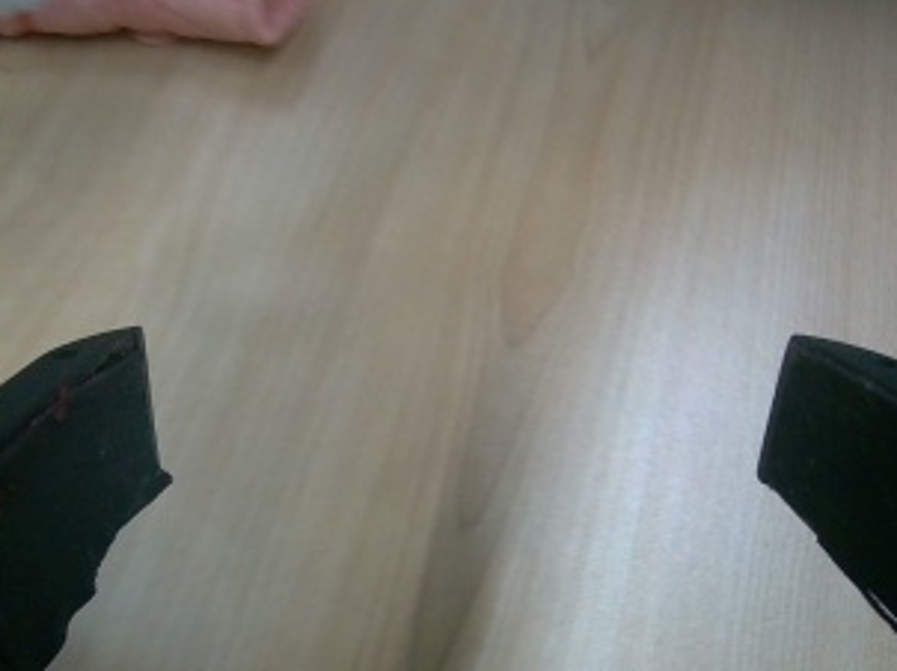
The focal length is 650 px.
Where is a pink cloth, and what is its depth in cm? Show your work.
Location: (224, 10)
Edges: (34, 11), (301, 11)
Apparent span = 301 − 34 = 267 px
Real span ≈ 10.0 cm
Depth = focal length × real span ÷ apparent span = 650 × 10.0 ÷ 267 = 24.3 cm
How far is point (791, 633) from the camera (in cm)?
16.8
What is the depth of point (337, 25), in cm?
25.9
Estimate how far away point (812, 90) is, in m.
0.239
